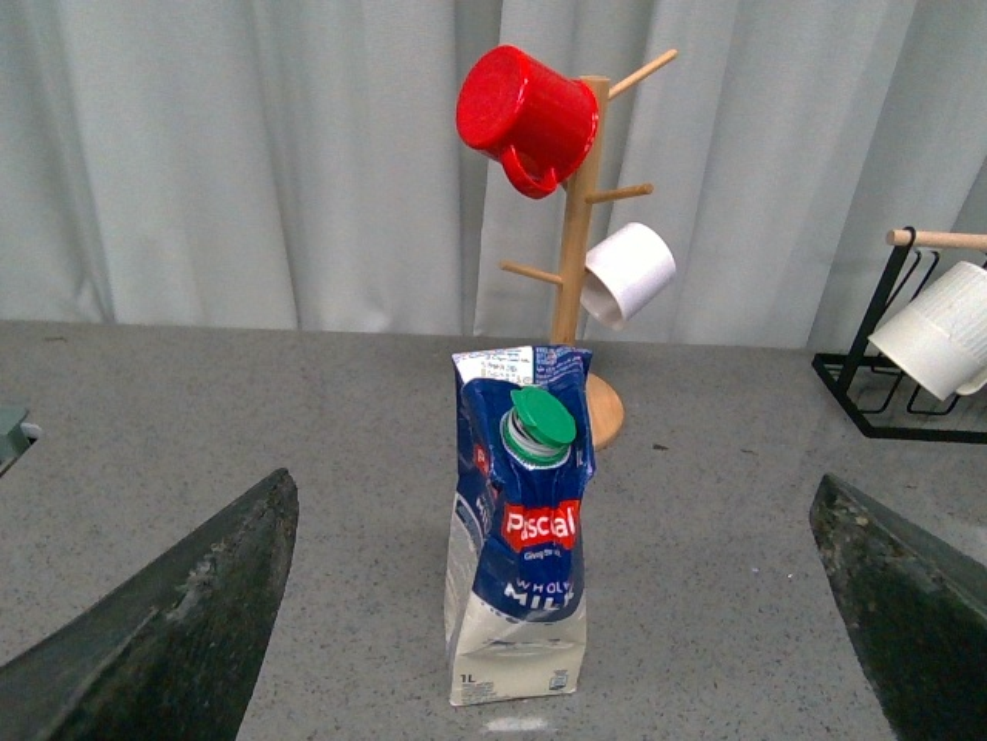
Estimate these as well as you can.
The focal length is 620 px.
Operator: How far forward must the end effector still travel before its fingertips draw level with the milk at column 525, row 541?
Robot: About 4.2 inches along the axis.
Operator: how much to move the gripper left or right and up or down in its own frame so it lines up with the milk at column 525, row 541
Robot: Move 0.1 inches to the right and 4.6 inches down.
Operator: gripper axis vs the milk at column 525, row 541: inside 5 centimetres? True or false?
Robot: false
